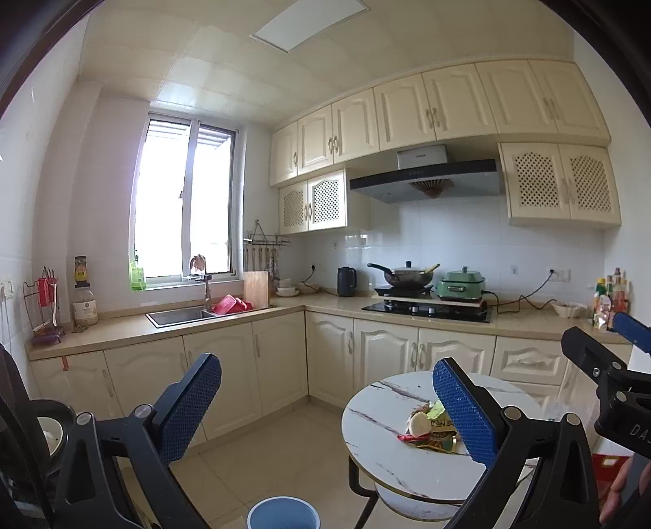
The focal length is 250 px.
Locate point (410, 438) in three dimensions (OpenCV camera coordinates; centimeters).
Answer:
(16.6, 30.3, 42.7)

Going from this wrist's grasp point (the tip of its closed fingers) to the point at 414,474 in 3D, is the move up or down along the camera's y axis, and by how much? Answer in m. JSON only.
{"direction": "down", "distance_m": 0.283}

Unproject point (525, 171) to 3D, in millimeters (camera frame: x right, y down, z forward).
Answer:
(1110, -637, 1007)

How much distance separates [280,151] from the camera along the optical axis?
209.0cm

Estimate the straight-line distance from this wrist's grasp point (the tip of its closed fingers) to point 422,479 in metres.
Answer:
0.376

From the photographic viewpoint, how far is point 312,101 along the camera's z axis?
1675 mm

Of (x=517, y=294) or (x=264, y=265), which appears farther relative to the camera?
(x=264, y=265)

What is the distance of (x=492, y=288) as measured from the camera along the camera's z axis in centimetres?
148.6

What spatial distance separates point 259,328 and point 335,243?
113.2cm

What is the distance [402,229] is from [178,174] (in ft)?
5.932

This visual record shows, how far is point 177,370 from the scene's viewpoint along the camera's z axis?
43.14 inches

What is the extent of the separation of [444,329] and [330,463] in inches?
36.50

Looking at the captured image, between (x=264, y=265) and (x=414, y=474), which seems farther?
(x=264, y=265)

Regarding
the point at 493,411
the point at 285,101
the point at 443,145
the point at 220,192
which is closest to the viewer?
the point at 493,411

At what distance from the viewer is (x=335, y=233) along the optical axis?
2308 mm

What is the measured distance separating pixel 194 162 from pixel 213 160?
212mm

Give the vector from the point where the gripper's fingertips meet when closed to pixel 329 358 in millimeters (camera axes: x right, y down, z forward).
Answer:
(21, 468, 1606)

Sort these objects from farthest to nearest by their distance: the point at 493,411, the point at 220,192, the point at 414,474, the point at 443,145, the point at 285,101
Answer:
the point at 220,192
the point at 285,101
the point at 443,145
the point at 414,474
the point at 493,411

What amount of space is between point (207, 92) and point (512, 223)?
7.533 feet

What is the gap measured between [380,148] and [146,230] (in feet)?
5.587

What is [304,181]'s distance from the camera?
6.851ft

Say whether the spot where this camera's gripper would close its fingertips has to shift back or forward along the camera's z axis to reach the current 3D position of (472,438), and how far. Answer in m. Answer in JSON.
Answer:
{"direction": "back", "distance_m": 0.058}

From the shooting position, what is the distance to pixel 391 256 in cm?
197.5

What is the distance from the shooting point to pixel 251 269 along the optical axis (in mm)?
2108

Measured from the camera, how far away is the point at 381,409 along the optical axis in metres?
0.558

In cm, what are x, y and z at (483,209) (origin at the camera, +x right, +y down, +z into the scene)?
(106.9, -51.8, 147.6)
